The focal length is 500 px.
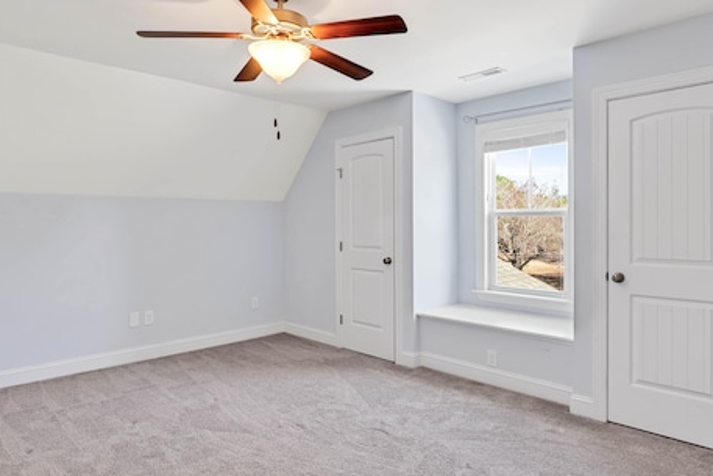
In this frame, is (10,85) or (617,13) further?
(10,85)

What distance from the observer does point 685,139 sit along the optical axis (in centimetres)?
278

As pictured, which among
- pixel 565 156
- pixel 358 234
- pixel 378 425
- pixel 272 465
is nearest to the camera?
pixel 272 465

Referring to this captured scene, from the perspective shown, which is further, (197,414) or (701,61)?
(197,414)

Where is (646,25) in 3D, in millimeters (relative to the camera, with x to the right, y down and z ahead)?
(1678, -1224, 2850)

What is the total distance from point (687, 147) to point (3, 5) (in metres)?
3.80

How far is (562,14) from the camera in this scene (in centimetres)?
272

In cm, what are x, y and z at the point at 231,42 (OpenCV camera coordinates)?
(-80, -125, 320)

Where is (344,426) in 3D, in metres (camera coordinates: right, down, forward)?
(-0.08, 1.19, 3.10)

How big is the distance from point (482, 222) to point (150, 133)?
119 inches

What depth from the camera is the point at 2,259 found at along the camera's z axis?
3973 millimetres

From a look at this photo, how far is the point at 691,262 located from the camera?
2.77 meters

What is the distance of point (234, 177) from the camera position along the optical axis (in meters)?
5.18

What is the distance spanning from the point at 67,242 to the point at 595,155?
4206 mm

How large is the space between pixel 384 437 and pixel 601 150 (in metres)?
2.22

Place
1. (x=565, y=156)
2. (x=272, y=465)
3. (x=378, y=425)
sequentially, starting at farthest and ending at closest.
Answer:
(x=565, y=156) → (x=378, y=425) → (x=272, y=465)

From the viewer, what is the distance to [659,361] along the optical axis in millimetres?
2894

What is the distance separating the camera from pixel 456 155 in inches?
184

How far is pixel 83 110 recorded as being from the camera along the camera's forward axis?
3844 millimetres

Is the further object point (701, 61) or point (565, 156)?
point (565, 156)

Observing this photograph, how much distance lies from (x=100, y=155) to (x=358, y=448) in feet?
10.5

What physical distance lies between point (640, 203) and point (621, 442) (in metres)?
1.40

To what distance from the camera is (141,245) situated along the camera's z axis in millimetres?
4732
